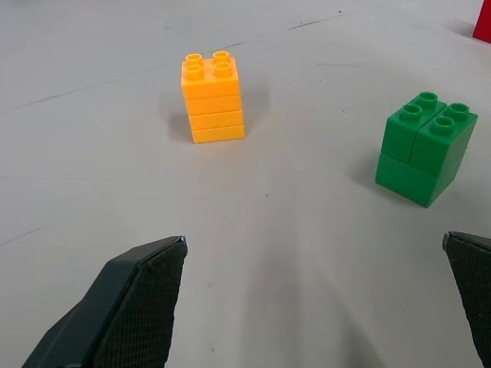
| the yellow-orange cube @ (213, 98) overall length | 2.0 inches |
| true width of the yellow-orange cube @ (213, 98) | 1.3 inches |
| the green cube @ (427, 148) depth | 6.7 inches |
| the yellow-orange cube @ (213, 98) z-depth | 8.5 inches |
